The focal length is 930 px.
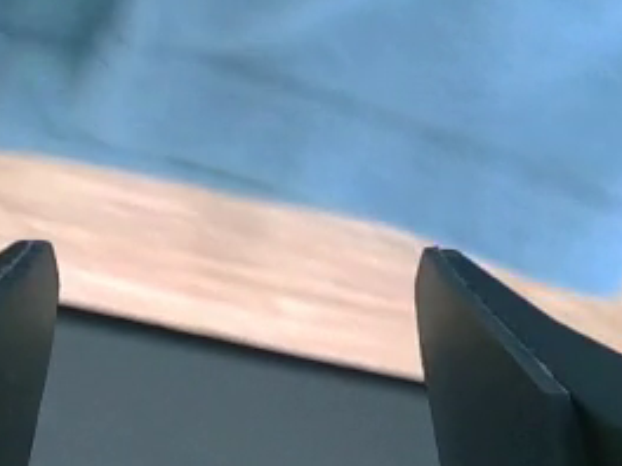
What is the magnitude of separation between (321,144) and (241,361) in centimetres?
5.8

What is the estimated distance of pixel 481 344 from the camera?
116mm

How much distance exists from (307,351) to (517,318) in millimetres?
117

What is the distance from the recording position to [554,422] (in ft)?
0.294

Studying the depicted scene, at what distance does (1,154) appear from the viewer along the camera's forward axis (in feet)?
0.640

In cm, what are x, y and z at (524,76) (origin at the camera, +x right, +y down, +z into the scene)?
(4.6, -3.4, 20.1)

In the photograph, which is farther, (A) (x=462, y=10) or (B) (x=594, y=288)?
(B) (x=594, y=288)

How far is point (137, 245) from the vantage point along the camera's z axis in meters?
0.210

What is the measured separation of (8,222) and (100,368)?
0.042 m

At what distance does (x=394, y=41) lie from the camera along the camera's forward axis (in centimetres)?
19.4

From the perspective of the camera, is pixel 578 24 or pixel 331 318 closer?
pixel 578 24

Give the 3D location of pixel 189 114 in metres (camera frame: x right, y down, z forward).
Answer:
(-0.026, -0.026, 0.196)

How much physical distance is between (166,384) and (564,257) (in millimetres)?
100

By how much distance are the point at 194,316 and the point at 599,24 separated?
11.2 centimetres

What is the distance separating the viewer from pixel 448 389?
0.135 meters

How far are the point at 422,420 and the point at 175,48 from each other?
0.375ft

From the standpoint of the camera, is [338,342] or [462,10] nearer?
[462,10]

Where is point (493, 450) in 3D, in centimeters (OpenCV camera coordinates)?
(2.1, 2.5, 11.2)

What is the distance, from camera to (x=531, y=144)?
20.9cm

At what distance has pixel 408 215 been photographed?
214 mm

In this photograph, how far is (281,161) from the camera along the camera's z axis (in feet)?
0.669
